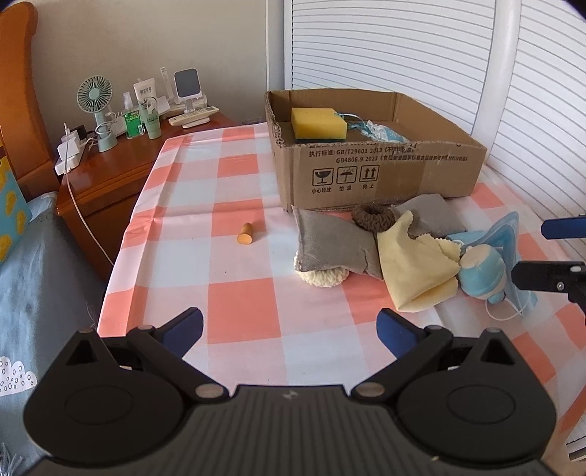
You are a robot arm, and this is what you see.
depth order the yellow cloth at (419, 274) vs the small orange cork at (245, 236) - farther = The small orange cork
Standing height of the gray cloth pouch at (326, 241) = 2.9 cm
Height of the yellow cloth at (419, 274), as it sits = 3.1 cm
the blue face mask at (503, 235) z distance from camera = 20.4 cm
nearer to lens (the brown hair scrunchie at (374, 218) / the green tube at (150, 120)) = The brown hair scrunchie
